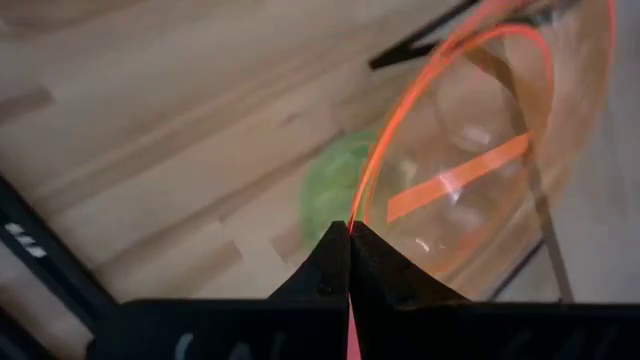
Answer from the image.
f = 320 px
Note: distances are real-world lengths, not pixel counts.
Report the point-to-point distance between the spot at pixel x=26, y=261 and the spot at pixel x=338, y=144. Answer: approximately 26.7 cm
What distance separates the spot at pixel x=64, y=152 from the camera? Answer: approximately 23.0 cm
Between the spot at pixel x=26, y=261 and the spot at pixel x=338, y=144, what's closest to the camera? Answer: the spot at pixel x=26, y=261
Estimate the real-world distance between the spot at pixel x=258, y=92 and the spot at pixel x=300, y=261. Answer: approximately 17.0 cm
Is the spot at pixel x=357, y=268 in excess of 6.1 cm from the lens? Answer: yes
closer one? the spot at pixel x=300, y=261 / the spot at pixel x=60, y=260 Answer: the spot at pixel x=60, y=260
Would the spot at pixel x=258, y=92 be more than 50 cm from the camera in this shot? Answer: no
